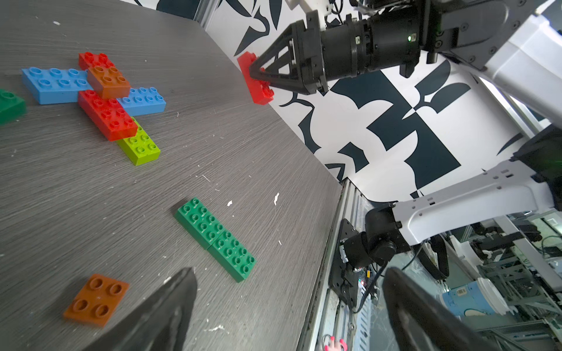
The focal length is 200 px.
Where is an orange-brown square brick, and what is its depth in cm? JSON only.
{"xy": [96, 298], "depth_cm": 17.2}
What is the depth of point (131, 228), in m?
0.234
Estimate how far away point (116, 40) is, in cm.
38.4
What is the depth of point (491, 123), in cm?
53.5
